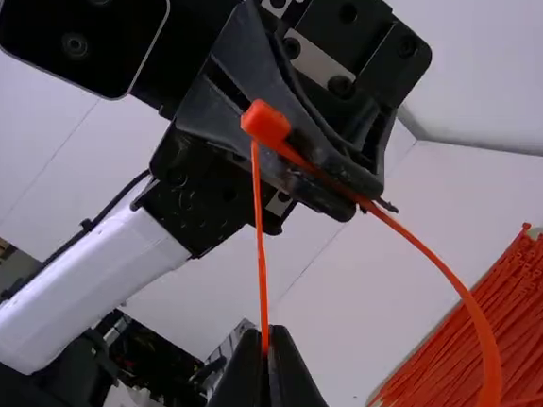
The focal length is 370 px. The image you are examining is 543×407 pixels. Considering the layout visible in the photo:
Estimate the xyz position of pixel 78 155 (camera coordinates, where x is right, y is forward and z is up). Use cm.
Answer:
(-39.3, 74.5, 9.8)

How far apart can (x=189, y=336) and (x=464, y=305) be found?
2.069 feet

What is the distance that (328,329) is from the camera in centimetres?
72.5

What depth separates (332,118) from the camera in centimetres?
12.4

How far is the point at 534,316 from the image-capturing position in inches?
17.70

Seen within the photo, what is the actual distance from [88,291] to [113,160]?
56.0 cm

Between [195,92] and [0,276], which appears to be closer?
[195,92]

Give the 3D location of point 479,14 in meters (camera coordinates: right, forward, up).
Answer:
(0.278, 0.502, 0.252)

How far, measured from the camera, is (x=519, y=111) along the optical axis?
0.60 metres

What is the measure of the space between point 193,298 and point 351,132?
0.83 meters

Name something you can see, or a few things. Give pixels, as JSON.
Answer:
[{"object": "long curve", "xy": [487, 340]}]

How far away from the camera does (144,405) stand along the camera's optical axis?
1.07 m

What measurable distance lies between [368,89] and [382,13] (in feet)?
0.09

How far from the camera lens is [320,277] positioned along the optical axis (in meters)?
0.86

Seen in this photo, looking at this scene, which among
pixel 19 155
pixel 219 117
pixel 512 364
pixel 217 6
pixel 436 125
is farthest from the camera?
pixel 436 125

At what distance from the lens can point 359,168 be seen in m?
0.07

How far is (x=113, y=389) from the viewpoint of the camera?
354 mm

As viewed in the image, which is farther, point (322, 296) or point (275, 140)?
point (322, 296)
